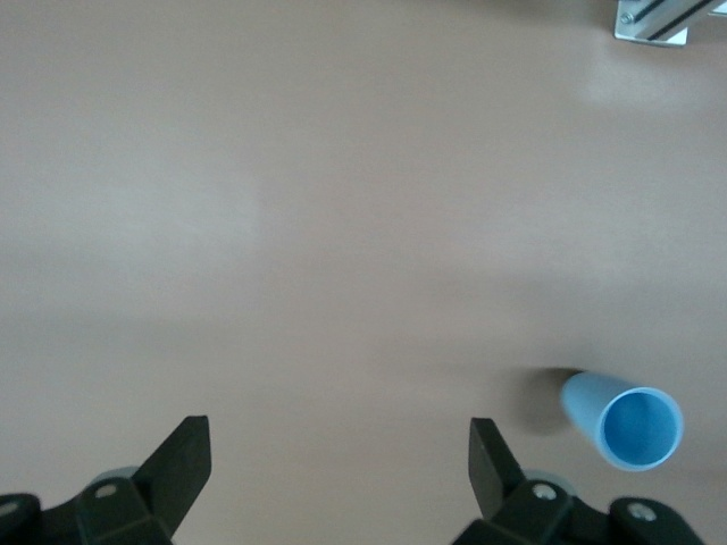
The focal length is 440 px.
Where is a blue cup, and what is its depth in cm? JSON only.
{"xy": [632, 420], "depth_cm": 46.3}
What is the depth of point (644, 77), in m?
0.484
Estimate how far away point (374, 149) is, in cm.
48.2
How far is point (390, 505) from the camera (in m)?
0.508
